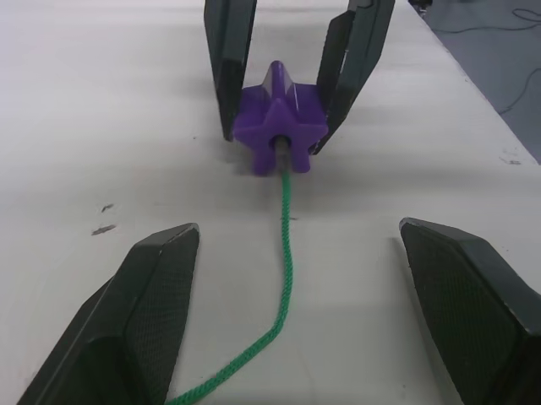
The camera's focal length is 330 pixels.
Checking the spot at column 30, row 267 against the spot at column 139, row 305, the farther from the camera turns out to be the spot at column 30, row 267.
The depth of the spot at column 295, row 387 is 8.0 centimetres.
Judging by eye, the spot at column 238, row 361 is 8.3 centimetres from the camera.
Looking at the spot at column 199, row 379 and the spot at column 431, row 59, what sits nearer the lens is the spot at column 199, row 379.
Seen from the camera, the spot at column 439, row 261 lies at a depth of 7.9 centimetres.
The distance of the spot at column 295, row 387 from the spot at column 199, row 379 is about 2.3 centimetres.
